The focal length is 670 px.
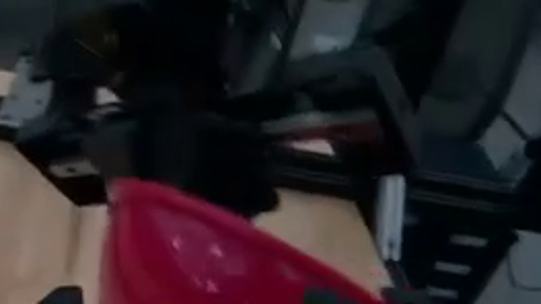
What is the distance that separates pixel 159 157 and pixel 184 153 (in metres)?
0.01

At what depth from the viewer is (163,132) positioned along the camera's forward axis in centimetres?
26.6

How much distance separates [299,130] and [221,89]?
0.04 m

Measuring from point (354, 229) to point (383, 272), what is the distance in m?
0.08

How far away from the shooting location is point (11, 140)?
742 mm

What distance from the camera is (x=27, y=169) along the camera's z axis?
0.71m

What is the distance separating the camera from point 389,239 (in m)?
0.77

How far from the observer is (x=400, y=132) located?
0.873ft

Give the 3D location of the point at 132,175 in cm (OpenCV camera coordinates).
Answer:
(-5.8, 1.0, 27.7)

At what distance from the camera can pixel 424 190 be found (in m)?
0.86

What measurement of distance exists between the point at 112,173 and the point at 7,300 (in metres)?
0.31

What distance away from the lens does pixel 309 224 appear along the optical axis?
79.3cm

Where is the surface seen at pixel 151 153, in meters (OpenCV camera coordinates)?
(-0.049, 0.000, 0.267)

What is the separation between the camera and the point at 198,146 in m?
0.26

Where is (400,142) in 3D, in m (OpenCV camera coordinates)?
(0.048, -0.003, 0.270)

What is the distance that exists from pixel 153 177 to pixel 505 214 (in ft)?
2.32

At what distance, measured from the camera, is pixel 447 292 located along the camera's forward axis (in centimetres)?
89.4

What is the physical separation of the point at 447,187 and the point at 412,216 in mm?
63
